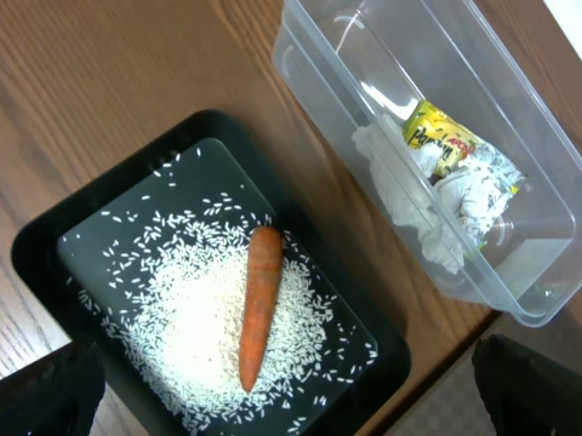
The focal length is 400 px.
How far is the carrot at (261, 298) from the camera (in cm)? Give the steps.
Actual span ~ 12.6 cm
Opposite edges: (254, 385), (268, 227)
Span in pixels = sqrt((268 - 254)**2 + (385 - 227)**2) = 159 px
Distance from the camera = focal length * actual span / span in pixels = 400 * 12.6 / 159 = 31.7 cm
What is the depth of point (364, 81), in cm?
38.2
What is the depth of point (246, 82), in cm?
35.4
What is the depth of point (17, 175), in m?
0.30
